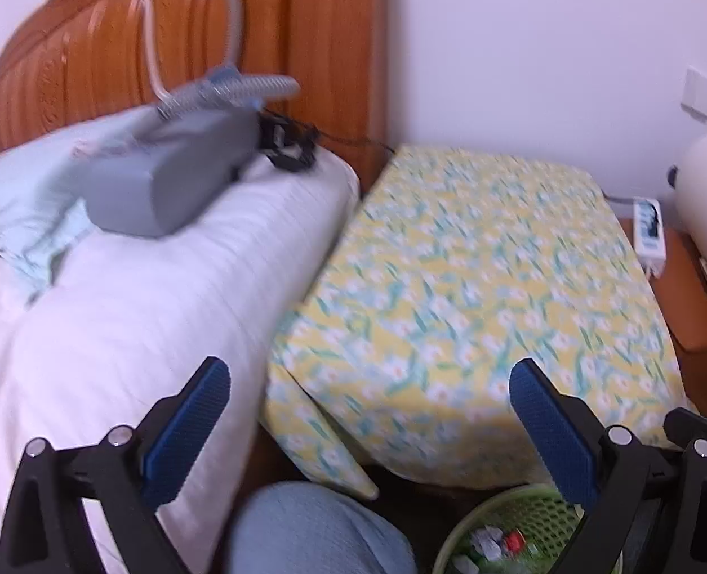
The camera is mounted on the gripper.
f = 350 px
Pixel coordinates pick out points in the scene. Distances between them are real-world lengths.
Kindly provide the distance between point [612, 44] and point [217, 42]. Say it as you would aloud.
Seventy-one centimetres
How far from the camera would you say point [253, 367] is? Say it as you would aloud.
Twenty-seven centimetres
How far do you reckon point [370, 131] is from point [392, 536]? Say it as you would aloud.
Fifty-four centimetres
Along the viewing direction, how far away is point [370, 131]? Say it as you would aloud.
Fifty-one centimetres
